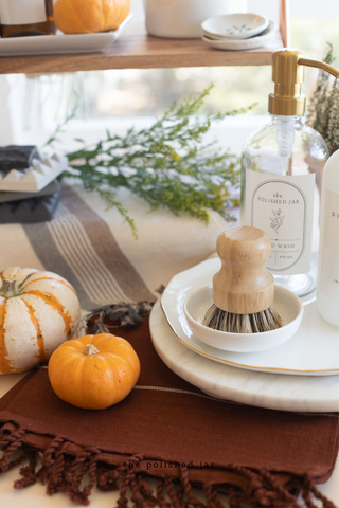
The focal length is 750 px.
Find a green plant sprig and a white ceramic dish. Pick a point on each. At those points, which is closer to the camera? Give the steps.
Green plant sprig: at (163, 165), depth ≈ 85.0 cm
White ceramic dish: at (244, 340), depth ≈ 58.2 cm
Comparison: 58.2 < 85.0
Answer: white ceramic dish
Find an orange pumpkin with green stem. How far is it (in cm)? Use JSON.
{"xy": [93, 370], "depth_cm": 58.6}
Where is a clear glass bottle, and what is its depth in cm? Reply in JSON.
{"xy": [286, 196], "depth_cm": 66.3}
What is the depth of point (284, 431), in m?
0.562
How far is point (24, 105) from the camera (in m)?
1.004
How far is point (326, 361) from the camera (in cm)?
59.3
